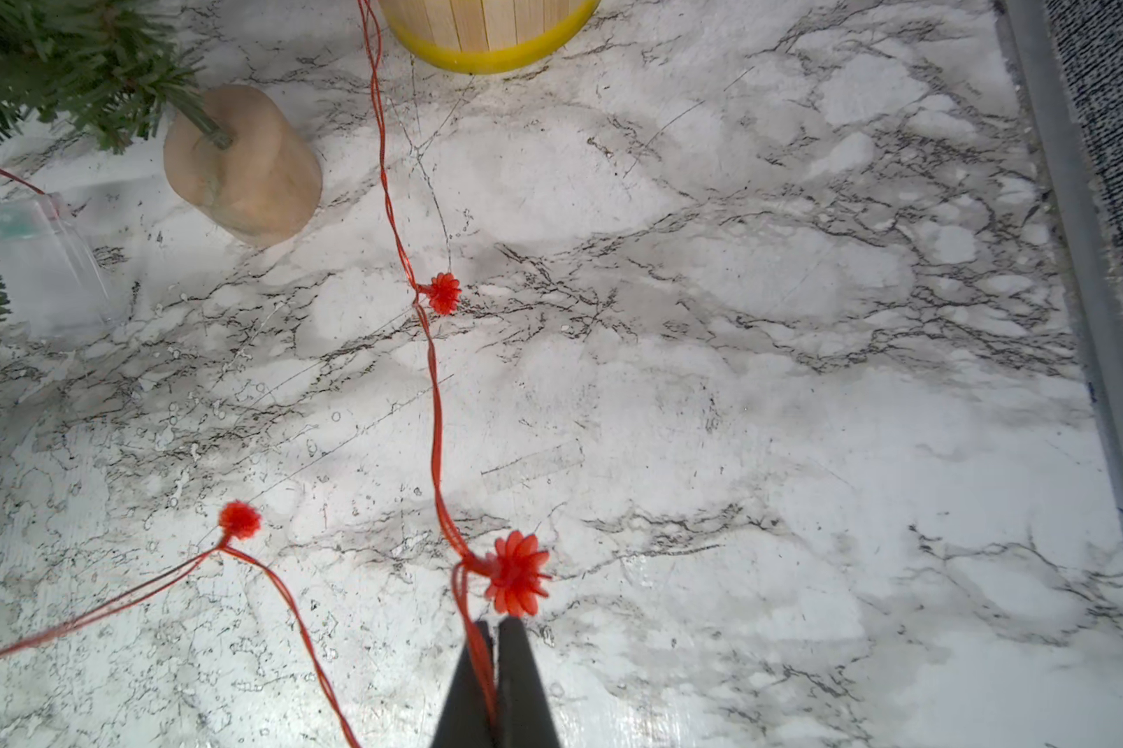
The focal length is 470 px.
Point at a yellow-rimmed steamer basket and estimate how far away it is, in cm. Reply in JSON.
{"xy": [477, 24], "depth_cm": 27.6}
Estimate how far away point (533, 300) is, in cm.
28.4
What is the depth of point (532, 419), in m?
0.271
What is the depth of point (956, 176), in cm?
27.0
